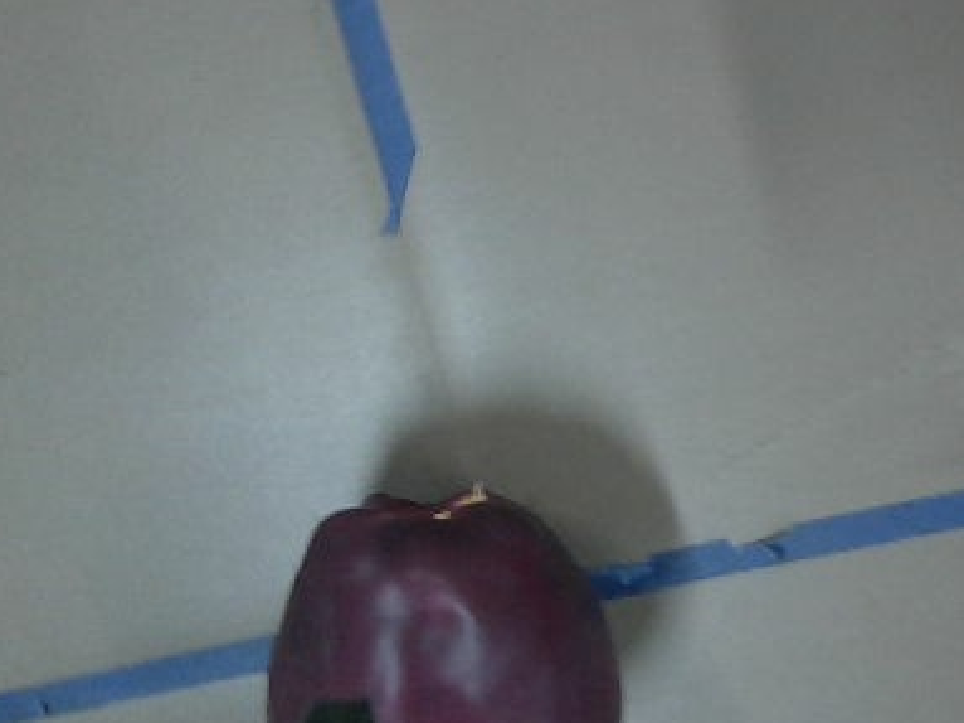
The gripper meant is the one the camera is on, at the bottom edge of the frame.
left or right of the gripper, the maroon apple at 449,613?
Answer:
left
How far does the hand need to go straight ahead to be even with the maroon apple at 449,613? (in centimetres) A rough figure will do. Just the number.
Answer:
9
